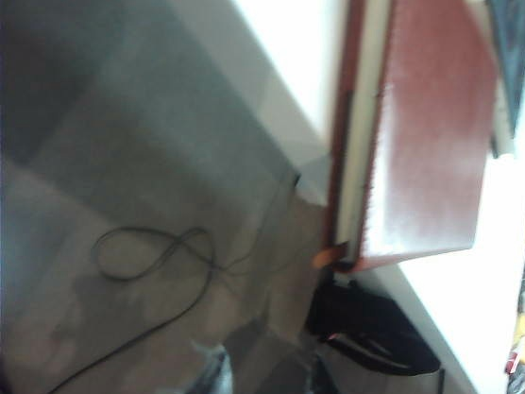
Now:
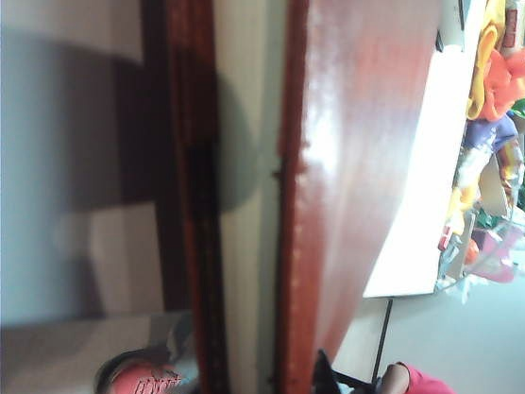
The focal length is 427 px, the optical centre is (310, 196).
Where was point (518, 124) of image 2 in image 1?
out of view
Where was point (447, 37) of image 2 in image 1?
[500, 144]
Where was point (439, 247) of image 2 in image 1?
[506, 370]
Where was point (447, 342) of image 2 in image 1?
out of view
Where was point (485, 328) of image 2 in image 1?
out of view
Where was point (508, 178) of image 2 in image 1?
out of view
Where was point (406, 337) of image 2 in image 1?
out of view
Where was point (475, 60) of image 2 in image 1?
out of view
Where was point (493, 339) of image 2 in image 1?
out of view
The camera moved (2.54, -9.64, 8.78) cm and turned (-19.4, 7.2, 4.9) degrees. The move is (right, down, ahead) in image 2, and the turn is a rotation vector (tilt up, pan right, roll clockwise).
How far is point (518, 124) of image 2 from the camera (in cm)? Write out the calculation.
Match in image 1: out of view, so can't triangulate
Depth ≈ 101.6 cm
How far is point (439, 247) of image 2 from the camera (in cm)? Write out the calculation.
Match in image 1: (506, 370)
Lens distortion: small
Corrected for the turn = (506, 370) rotated by (19.4, -7.2, -4.9) degrees = (440, 200)
Shift in y = 200 − 247 = -47 px
Pixels from centre = 200 − 196 = 4 px
Depth = (focal length × move down − pixels from centre × move ahead) ÷ shift = (427 × (-9.64) − 4 × 8.78) ÷ (-47) = (-4116.28 − 35.12) ÷ (-47) = -4151.4 ÷ (-47) = 88.3 cm
